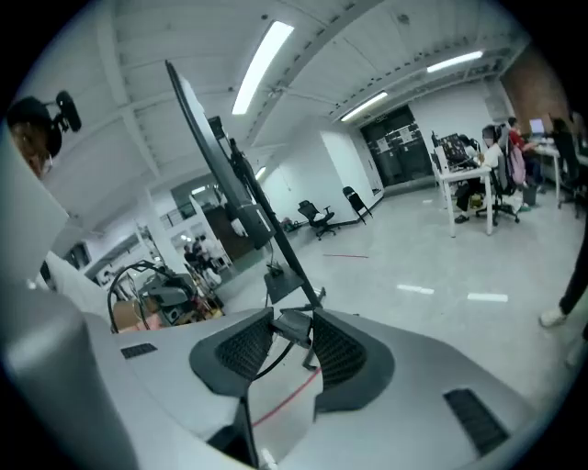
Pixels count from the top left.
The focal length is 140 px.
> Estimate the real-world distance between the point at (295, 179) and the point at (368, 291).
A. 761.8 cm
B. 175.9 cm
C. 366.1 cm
C. 366.1 cm
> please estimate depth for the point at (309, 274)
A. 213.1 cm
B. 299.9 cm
A. 213.1 cm
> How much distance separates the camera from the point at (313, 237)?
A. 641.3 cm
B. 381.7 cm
B. 381.7 cm
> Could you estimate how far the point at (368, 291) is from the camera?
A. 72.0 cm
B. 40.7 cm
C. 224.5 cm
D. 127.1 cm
D. 127.1 cm
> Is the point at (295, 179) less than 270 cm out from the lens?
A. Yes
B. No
B. No
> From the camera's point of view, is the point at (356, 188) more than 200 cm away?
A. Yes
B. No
A. Yes
